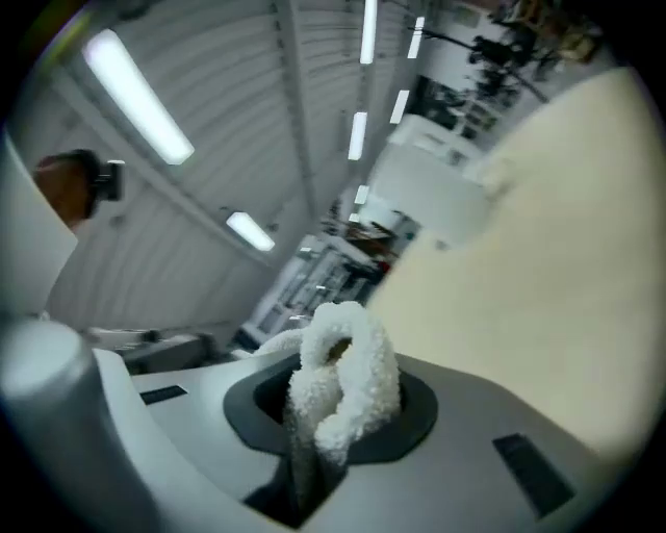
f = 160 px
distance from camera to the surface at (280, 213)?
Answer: I'd say 293.3 cm.
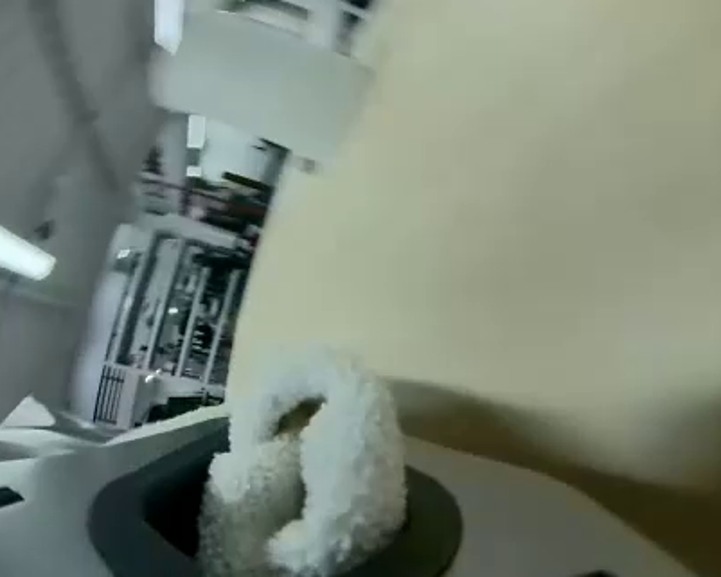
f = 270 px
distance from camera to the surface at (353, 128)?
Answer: I'd say 29.2 cm.
